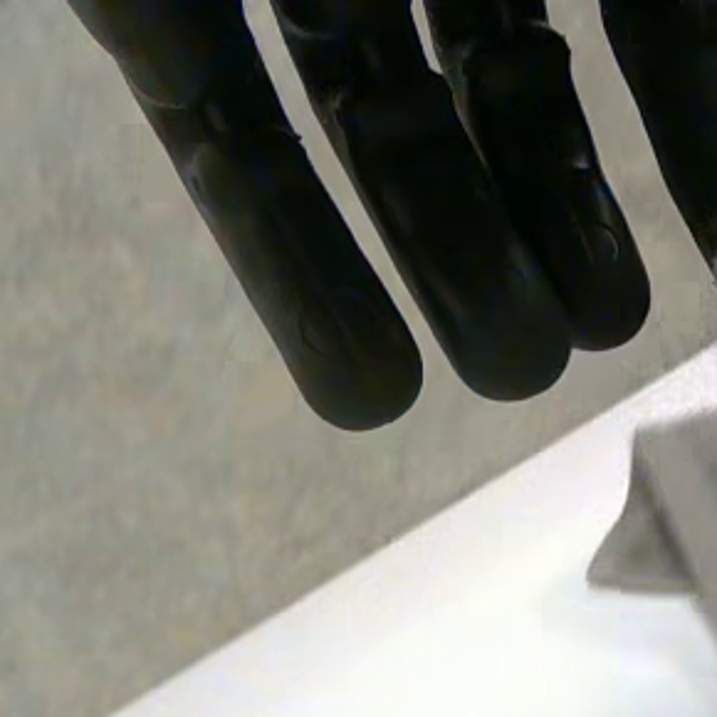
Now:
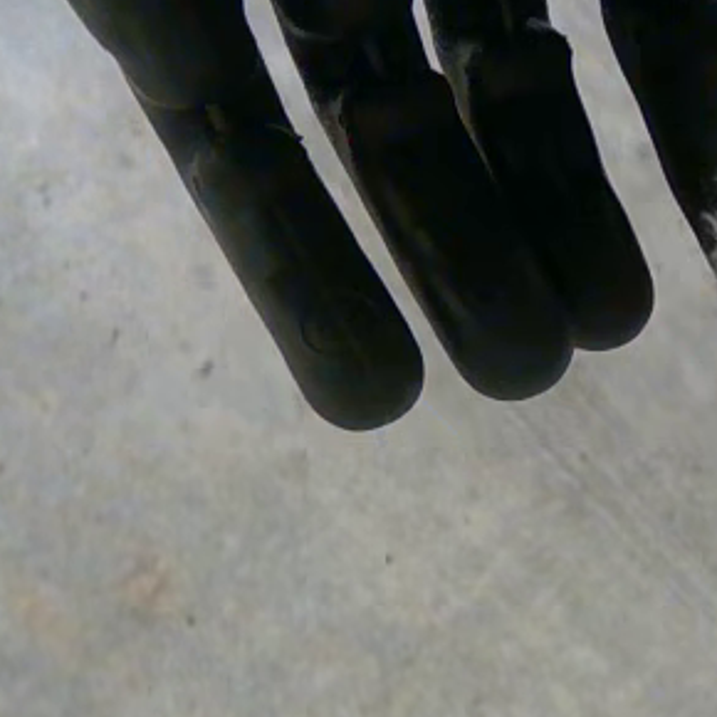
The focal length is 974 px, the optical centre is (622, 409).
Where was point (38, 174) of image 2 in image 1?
out of view
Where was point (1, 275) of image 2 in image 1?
out of view
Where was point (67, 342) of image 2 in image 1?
out of view
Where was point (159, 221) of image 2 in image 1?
out of view
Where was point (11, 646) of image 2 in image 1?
out of view
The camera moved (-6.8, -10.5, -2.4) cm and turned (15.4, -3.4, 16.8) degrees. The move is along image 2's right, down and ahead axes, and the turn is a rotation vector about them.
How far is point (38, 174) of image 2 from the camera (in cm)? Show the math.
Match in image 1: out of view, so can't triangulate
Depth by eye ≈ 62.7 cm
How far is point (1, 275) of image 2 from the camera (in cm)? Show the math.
Match in image 1: out of view, so can't triangulate
Depth by eye ≈ 60.9 cm
